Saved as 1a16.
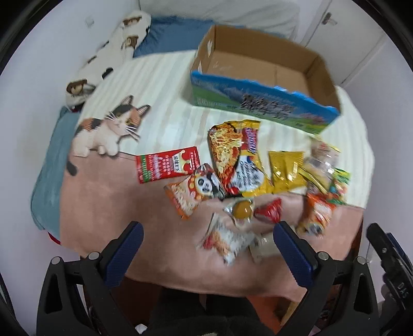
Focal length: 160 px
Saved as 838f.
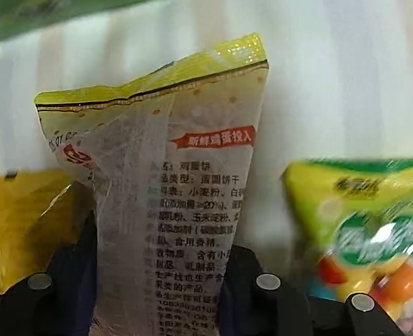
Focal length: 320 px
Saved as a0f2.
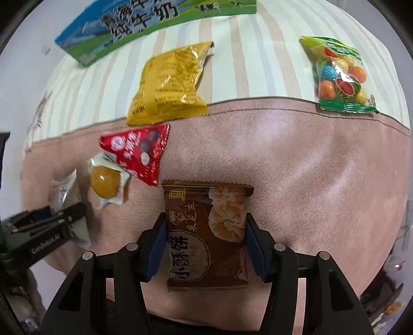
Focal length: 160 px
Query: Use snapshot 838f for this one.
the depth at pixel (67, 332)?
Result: Around 6.2 cm.
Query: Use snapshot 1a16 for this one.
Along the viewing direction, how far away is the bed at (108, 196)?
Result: 30.7 cm or so.
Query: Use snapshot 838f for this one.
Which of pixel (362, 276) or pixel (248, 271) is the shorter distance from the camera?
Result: It's pixel (248, 271).
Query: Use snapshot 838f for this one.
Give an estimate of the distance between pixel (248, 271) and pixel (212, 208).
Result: Somewhere around 2.2 cm.
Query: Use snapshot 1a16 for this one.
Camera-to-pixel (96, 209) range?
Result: The camera is 30.0 cm from pixel (96, 209).
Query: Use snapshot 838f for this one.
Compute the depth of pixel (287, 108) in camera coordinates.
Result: Maybe 12.0 cm.
